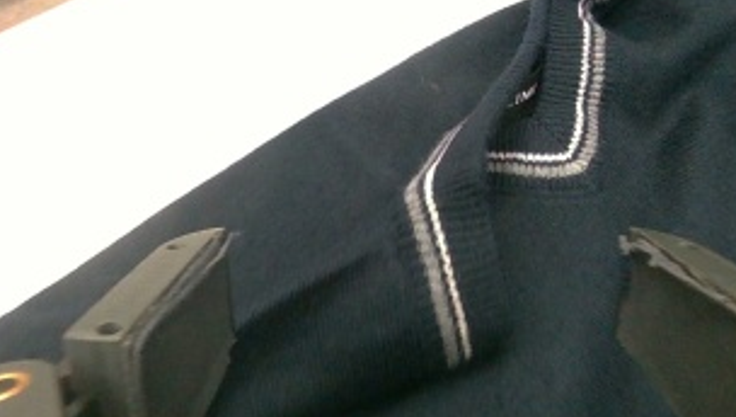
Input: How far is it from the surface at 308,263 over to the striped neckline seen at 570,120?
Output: 11.3 cm
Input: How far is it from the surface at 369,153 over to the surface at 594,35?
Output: 10.9 cm
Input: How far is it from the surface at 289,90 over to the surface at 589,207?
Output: 13.4 cm
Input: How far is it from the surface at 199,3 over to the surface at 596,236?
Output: 25.8 cm
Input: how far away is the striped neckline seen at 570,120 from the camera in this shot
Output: Depth: 20.1 cm.
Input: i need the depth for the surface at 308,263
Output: Approximately 17.4 cm.
